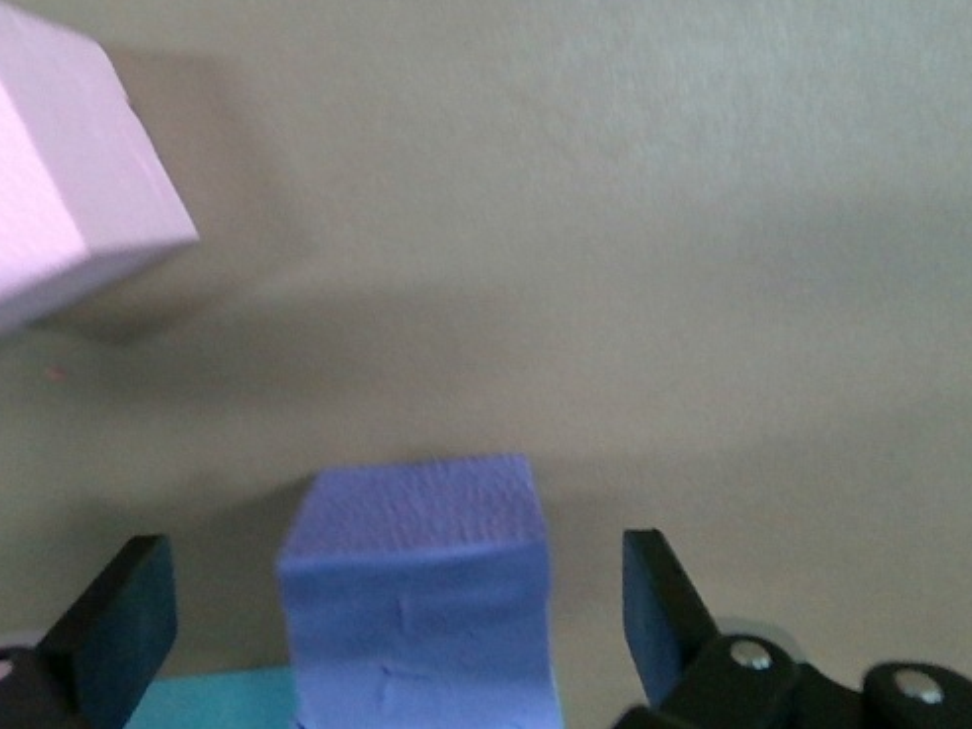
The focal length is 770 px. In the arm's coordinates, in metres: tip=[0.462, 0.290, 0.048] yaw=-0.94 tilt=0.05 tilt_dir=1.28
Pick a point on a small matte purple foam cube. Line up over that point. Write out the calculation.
Small matte purple foam cube: pixel (413, 567)
Spot straight below the gripper: (400, 542)
Offset right in the image ≈ 0.003 m
Offset up in the image ≈ -0.004 m
Image right, in the arm's axes = (cos(yaw), sin(yaw)) = (cos(-0.94), sin(-0.94)) = (0.590, -0.808)
Image up, in the arm's axes = (-sin(yaw), cos(yaw)) = (0.808, 0.590)
Move = offset right × image right + offset up × image up = 0.003 × (0.590, -0.808) + (-0.004) × (0.808, 0.590) = (-0.001, -0.005) m
Target = tip + move = (0.462, 0.290) + (-0.001, -0.005) = (0.461, 0.285) m
Length of the move = √((-0.001)² + (-0.005)²) = 0.005 m
Lined up to begin with (within 0.02 m)? 0.005 < 0.02, so yes
